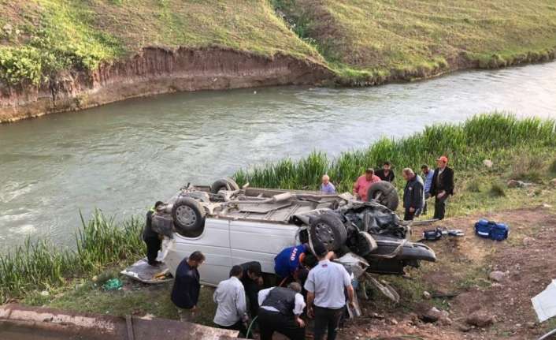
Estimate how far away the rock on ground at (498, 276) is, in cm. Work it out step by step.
Opposite edges: (488, 276), (505, 276)
True size ≈ 29.1 cm
Size in pixels = 505 - 488 = 17 px
Focal length ≈ 500 px
Distance = focal length × true size / size in pixels = 500 × 29.1 / 17 = 855.9 cm
